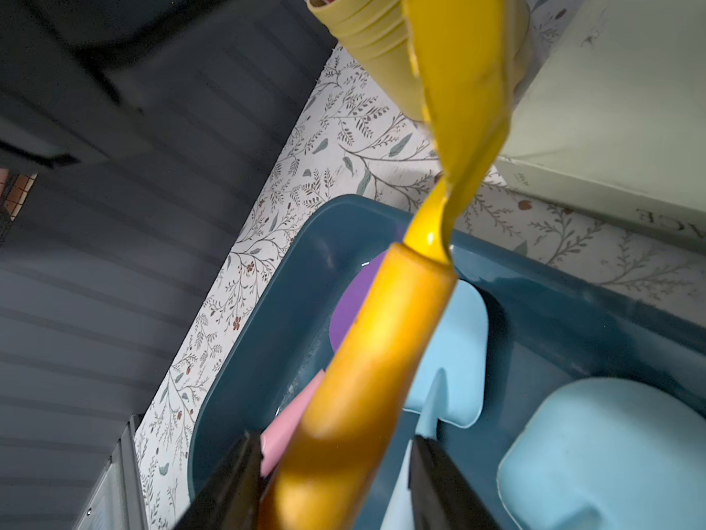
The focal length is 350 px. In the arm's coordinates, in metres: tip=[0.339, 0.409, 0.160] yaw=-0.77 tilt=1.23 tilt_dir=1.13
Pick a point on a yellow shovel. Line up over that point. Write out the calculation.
Yellow shovel: at (297, 525)
Spot straight below the gripper: (520, 494)
Error right in the image ≈ 0.004 m
Error up in the image ≈ -0.014 m
Image right, in the arm's axes = (cos(yaw), sin(yaw)) = (cos(-0.77), sin(-0.77)) = (0.718, -0.696)
Image up, in the arm's axes = (-sin(yaw), cos(yaw)) = (0.696, 0.718)
Move = error right × image right + error up × image up = 0.004 × (0.718, -0.696) + (-0.014) × (0.696, 0.718) = (-0.007, -0.013) m
New position = tip + move = (0.339, 0.409) + (-0.007, -0.013) = (0.332, 0.396) m
Length of the move = √((-0.007)² + (-0.013)²) = 0.015 m
Already lined up (within 0.02 m)? 0.015 < 0.02, so yes
